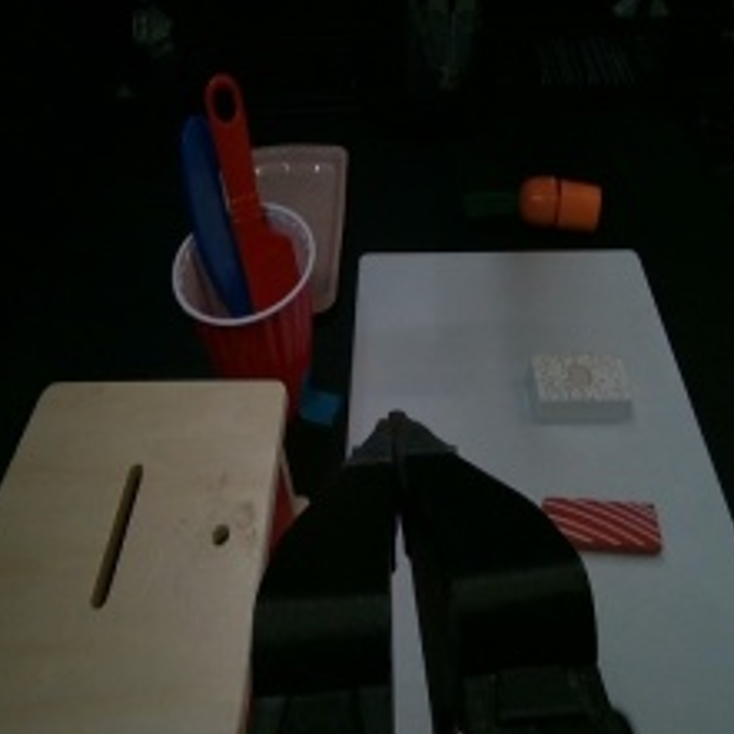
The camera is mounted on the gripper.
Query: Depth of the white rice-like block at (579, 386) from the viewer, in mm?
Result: Approx. 390 millimetres
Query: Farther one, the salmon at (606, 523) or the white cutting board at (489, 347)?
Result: The white cutting board
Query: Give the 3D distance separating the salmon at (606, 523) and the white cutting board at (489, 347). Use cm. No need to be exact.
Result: Approx. 15 centimetres
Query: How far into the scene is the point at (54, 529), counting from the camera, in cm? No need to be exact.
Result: Approx. 26 centimetres
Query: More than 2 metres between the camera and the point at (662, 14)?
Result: No
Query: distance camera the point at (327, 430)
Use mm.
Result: Approx. 423 millimetres
